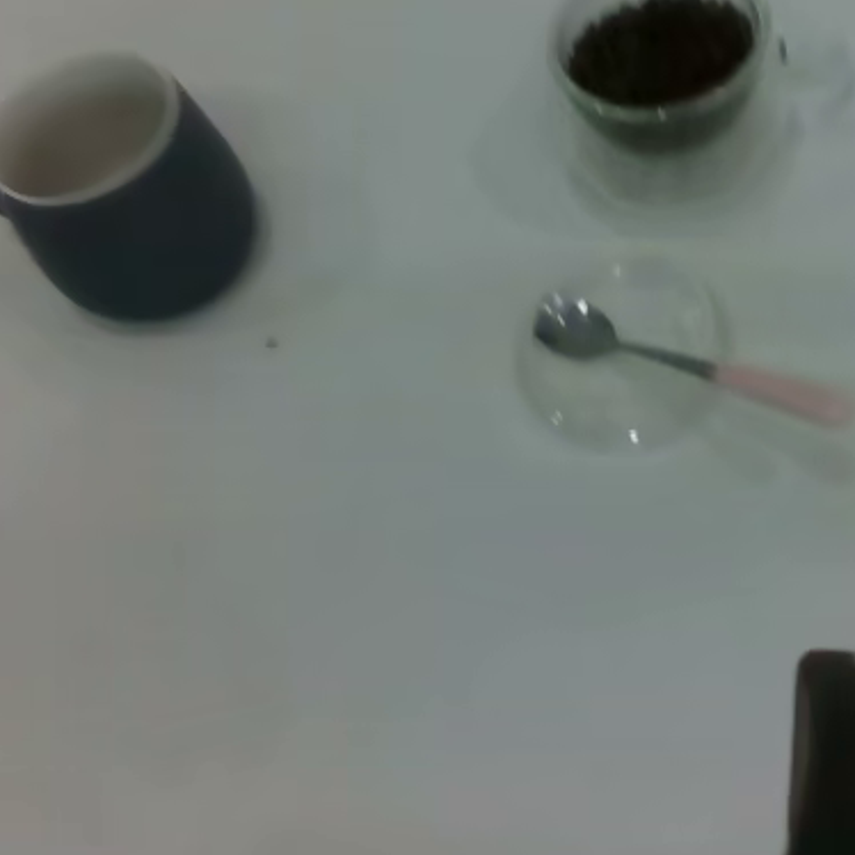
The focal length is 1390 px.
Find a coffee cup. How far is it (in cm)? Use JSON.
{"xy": [104, 163], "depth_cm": 57.9}
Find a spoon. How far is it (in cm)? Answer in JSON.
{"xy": [572, 328], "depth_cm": 56.3}
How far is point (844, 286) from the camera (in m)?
0.555
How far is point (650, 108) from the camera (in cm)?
53.7
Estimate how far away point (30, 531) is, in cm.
55.5
